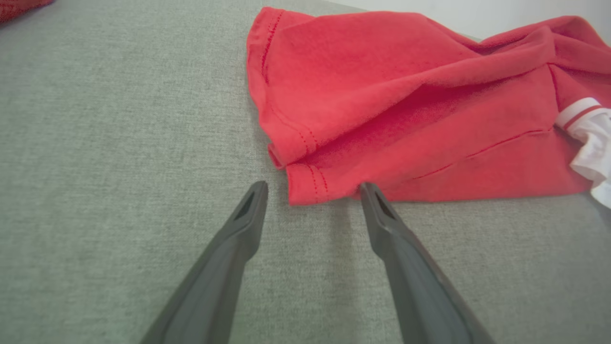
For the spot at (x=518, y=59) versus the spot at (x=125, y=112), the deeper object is the spot at (x=518, y=59).
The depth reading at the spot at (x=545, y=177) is 160mm.
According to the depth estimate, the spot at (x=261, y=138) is 136mm from the camera.
